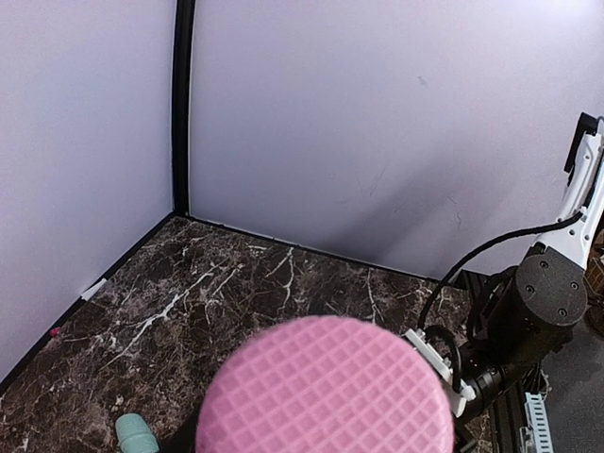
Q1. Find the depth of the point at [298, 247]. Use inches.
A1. 27.9 inches, roughly.

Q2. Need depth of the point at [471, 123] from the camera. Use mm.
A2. Roughly 547 millimetres from the viewpoint.

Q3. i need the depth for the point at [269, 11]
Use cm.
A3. Maybe 53.8 centimetres.

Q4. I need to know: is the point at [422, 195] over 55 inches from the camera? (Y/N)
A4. N

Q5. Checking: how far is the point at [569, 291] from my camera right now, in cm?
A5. About 15.7 centimetres.

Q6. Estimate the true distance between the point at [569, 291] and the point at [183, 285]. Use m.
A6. roughly 0.560 metres

